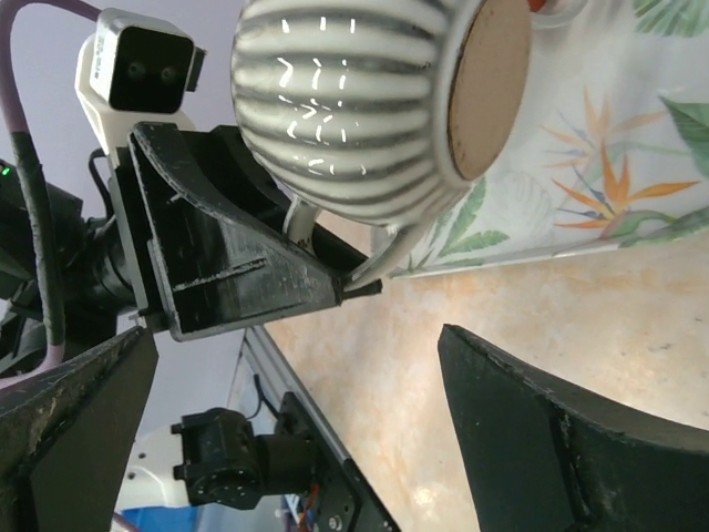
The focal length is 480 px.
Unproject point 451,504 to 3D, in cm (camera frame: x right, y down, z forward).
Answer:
(7.0, 17.4, 35.5)

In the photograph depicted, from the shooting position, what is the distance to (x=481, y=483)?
0.386ft

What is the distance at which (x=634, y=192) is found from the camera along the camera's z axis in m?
0.270

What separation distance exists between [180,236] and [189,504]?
1.111 feet

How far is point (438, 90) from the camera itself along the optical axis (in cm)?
13.1

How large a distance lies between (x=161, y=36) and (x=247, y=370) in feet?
1.968

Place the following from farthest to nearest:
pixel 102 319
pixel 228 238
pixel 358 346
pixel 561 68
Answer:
pixel 358 346 > pixel 561 68 > pixel 102 319 > pixel 228 238

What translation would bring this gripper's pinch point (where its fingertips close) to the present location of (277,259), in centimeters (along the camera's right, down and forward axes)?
(-1.2, -2.4, 3.7)

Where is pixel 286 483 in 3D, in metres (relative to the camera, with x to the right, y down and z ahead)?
(-0.071, 0.225, 0.488)

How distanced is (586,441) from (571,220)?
0.248 meters

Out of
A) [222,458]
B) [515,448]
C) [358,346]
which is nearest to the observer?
[515,448]

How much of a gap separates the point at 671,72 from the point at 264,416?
58.2 cm

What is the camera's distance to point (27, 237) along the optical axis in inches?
9.28

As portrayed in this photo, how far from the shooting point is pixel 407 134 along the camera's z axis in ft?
0.444

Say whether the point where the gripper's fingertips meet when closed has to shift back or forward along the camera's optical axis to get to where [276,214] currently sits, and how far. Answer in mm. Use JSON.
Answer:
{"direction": "forward", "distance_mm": 70}

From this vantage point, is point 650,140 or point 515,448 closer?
point 515,448

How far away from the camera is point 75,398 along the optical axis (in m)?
0.092

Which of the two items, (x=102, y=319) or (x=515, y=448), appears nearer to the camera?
(x=515, y=448)

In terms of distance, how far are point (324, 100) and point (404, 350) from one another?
1.052 feet

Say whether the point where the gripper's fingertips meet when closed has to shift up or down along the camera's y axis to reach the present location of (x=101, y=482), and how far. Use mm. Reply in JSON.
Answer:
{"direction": "down", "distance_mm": 29}

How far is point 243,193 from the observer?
22.8cm

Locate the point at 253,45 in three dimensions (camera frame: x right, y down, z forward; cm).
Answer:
(-3.0, -6.5, 14.0)

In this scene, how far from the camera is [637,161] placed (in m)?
0.270

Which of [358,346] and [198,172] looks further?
[358,346]

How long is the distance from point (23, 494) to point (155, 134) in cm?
16.7

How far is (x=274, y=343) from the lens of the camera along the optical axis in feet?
2.237

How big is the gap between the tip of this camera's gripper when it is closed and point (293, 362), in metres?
0.487
